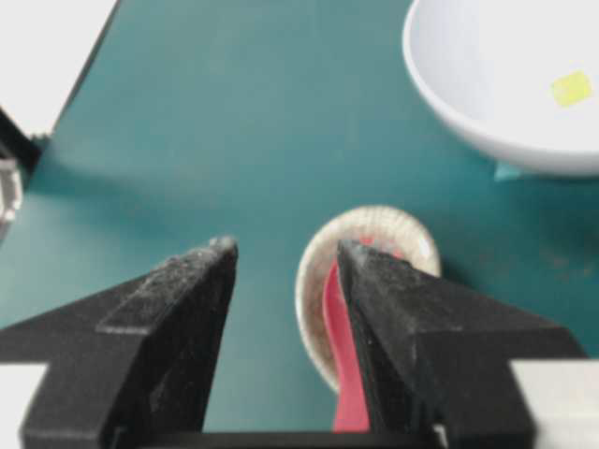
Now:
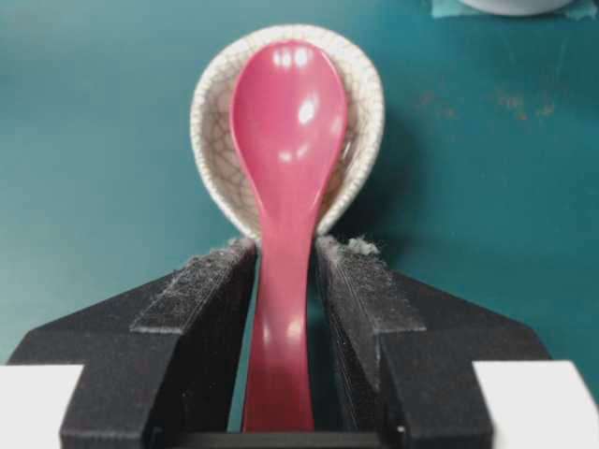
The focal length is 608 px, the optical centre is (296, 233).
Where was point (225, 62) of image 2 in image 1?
[322, 241]
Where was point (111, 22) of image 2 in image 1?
[242, 187]
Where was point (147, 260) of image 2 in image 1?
[265, 390]
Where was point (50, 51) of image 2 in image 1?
[198, 212]
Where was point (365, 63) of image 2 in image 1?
[426, 245]
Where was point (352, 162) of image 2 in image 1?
hidden
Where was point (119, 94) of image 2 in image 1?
[247, 250]
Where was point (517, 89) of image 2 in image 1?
[562, 250]
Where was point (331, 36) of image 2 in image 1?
[402, 219]
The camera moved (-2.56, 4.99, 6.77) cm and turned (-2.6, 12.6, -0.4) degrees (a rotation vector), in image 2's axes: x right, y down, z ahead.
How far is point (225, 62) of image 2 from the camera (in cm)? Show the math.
Match in image 1: (322, 241)
Lens distortion: small
Without the rotation = (322, 241) rotated by (2.6, -12.6, 0.4) degrees = (187, 213)
Disparity in y = 213 - 62 = 151 px
Pixels from centre = 213 - 233 = -20 px
Depth = (focal length · move down - pixels from centre · move ahead) / disparity = (608 · 4.99 - (-20) · 6.77) / 151 = (3033.92 - (-135.4)) / 151 = 3169.32 / 151 = 21.0 cm
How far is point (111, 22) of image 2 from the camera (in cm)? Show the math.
Match in image 1: (242, 187)
Lens distortion: small
Without the rotation = (242, 187) rotated by (2.6, -12.6, 0.4) degrees = (102, 155)
Disparity in y = 155 - 22 = 133 px
Pixels from centre = 155 - 233 = -78 px
Depth = (focal length · move down - pixels from centre · move ahead) / disparity = (608 · 4.99 - (-78) · 6.77) / 133 = (3033.92 - (-528.06)) / 133 = 3561.98 / 133 = 26.8 cm
